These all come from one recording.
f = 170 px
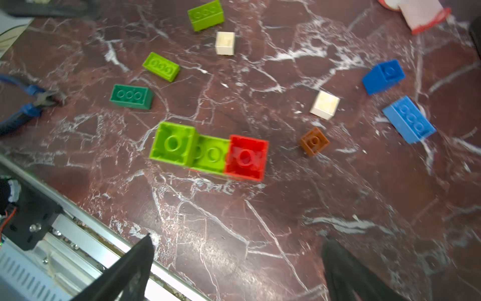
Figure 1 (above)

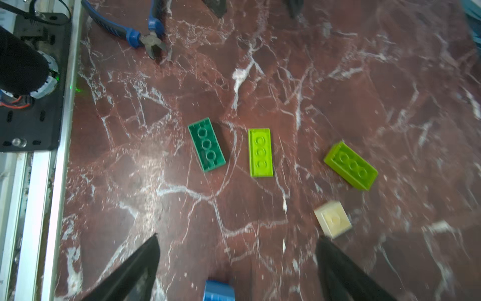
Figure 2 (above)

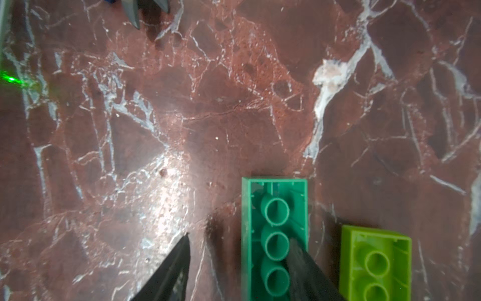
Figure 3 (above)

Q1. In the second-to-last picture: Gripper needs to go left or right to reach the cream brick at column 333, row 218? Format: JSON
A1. {"result": "right"}

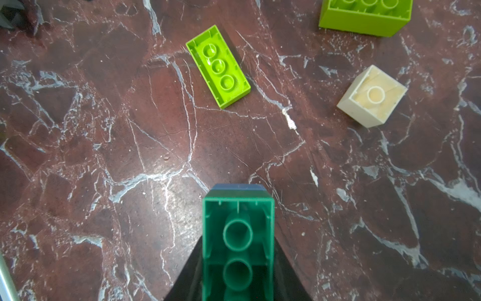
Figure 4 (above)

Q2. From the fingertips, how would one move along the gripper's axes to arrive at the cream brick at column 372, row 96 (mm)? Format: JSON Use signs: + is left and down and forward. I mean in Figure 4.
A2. {"left_mm": -106, "down_mm": -62, "forward_mm": 74}

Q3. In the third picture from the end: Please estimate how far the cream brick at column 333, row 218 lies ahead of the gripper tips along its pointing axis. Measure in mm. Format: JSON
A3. {"result_mm": 103}

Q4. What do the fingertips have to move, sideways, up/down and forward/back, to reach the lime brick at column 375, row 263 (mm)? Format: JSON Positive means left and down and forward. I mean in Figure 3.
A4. {"left_mm": -79, "down_mm": 11, "forward_mm": -3}

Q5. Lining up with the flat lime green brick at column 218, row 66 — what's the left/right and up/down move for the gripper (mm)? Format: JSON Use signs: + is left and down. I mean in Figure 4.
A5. {"left_mm": 18, "down_mm": -80}

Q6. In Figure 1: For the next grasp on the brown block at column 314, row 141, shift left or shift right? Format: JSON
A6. {"result": "right"}

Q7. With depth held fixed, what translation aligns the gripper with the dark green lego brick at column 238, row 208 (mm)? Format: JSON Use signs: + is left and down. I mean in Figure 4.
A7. {"left_mm": 0, "down_mm": -28}

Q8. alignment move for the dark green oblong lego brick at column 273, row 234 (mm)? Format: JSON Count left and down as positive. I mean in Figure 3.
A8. {"left_mm": -18, "down_mm": -13}

